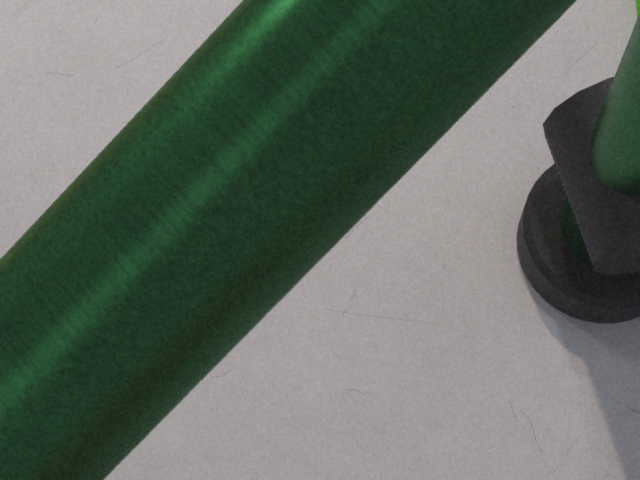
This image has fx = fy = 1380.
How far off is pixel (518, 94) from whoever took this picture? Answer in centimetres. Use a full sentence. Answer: The distance from the camera to pixel (518, 94) comes out to 84.9 centimetres.
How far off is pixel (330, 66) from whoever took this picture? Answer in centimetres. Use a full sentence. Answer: The distance from the camera to pixel (330, 66) comes out to 30.3 centimetres.
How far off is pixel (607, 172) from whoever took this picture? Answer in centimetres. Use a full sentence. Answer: The distance from the camera to pixel (607, 172) comes out to 67.3 centimetres.
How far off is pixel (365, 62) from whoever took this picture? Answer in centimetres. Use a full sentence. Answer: The distance from the camera to pixel (365, 62) comes out to 30.3 centimetres.
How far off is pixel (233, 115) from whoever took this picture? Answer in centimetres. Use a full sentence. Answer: The distance from the camera to pixel (233, 115) comes out to 30.8 centimetres.
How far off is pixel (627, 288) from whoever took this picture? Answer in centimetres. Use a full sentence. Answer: The distance from the camera to pixel (627, 288) comes out to 76.5 centimetres.
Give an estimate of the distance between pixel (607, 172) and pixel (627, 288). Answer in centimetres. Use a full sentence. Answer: Going straight from pixel (607, 172) to pixel (627, 288) covers 11.4 centimetres.
